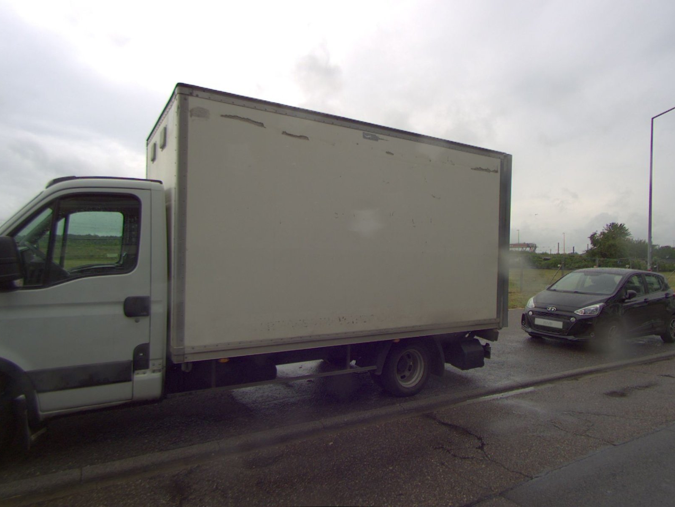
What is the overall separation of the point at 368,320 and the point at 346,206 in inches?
46.7

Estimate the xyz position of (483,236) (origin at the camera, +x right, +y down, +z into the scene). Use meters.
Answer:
(1.89, -0.20, 5.37)

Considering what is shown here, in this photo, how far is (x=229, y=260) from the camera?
12.1 ft

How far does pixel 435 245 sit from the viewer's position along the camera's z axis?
4941 mm

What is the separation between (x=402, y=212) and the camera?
15.2 feet

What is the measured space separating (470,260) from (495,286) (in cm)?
59

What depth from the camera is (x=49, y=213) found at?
3142 mm

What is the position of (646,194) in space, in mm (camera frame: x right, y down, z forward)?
(14909, -2719, 20075)

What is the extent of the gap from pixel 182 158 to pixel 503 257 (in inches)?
161

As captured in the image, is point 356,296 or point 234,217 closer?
point 234,217

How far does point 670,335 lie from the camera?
9.17m

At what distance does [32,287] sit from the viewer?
302cm

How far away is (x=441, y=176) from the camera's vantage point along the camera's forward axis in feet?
16.3

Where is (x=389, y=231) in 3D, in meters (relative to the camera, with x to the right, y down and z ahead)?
(0.57, -0.23, 4.55)

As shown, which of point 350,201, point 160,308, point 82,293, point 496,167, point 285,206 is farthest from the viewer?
point 496,167

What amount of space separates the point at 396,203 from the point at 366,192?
427 mm

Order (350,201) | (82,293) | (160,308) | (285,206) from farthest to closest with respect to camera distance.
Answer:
1. (350,201)
2. (285,206)
3. (160,308)
4. (82,293)

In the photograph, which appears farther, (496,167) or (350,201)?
(496,167)

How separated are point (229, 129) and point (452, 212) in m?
2.80

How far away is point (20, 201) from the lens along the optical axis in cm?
305

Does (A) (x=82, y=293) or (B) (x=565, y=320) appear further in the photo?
(B) (x=565, y=320)

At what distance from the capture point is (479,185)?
17.4 feet

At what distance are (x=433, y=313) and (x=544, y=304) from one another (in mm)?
4188
